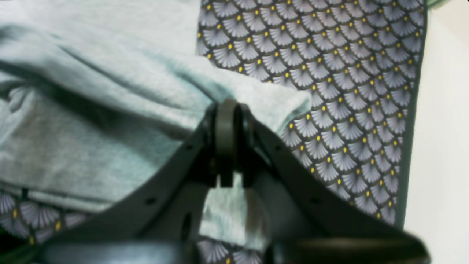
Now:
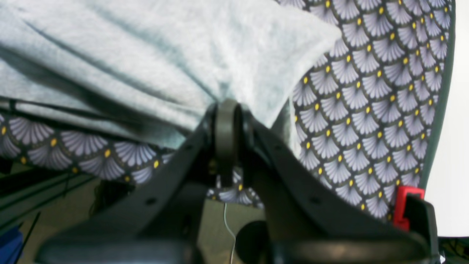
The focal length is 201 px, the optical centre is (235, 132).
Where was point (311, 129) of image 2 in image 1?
hidden
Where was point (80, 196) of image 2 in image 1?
hidden
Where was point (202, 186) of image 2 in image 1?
on the gripper
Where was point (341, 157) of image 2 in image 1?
hidden
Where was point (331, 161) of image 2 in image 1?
hidden
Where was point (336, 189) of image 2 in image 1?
hidden
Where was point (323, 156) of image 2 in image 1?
hidden
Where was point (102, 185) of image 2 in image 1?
hidden
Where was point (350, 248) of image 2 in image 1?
on the gripper
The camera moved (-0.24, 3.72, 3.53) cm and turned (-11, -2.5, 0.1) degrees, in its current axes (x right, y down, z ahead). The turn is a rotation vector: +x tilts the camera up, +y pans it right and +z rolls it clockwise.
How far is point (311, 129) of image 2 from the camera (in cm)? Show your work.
Match in image 1: hidden, so can't triangulate
Depth ≈ 20.0 cm
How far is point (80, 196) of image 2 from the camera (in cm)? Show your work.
Match in image 1: hidden, so can't triangulate
Depth ≈ 76.8 cm
